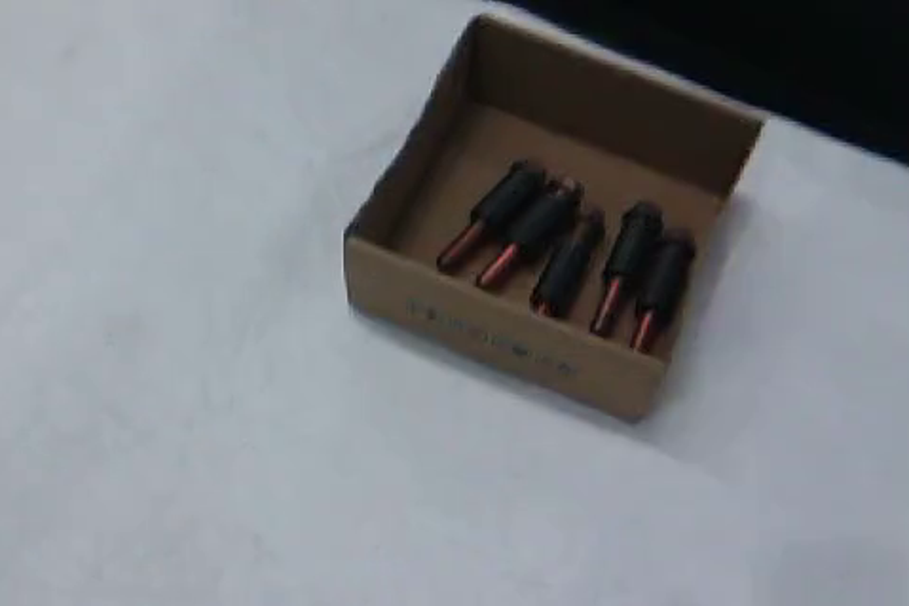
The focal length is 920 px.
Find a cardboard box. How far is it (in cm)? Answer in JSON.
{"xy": [494, 348], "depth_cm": 41.5}
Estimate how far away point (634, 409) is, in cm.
40.9
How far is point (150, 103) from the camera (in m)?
0.480
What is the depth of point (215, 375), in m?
0.418
